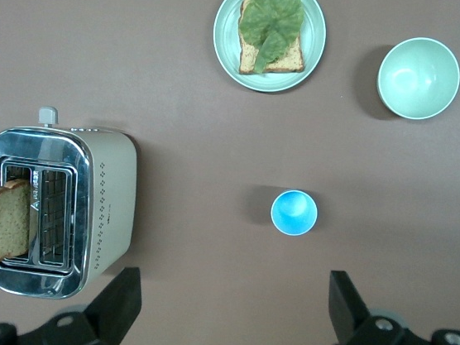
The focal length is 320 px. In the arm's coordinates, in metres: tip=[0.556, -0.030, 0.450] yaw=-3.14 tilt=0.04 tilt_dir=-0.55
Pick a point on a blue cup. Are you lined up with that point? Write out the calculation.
Blue cup: pixel (294, 210)
Spot straight below the gripper: (259, 183)
Offset right in the picture ≈ 0.065 m
Offset up in the picture ≈ -0.050 m
Picture right, in the arm's axes = (cos(yaw), sin(yaw)) = (cos(-3.14), sin(-3.14)) = (-1.000, -0.002)
Picture up, in the arm's axes = (-sin(yaw), cos(yaw)) = (0.002, -1.000)
Move = offset right × picture right + offset up × picture up = 0.065 × (-1.000, -0.002) + (-0.050) × (0.002, -1.000) = (-0.065, 0.050) m
Target = tip + move = (0.556, -0.030) + (-0.065, 0.050) = (0.491, 0.020) m
Length of the move = √((-0.065)² + 0.050²) = 0.082 m
Lined up (within 0.02 m)? 0.082 ≥ 0.02, so no
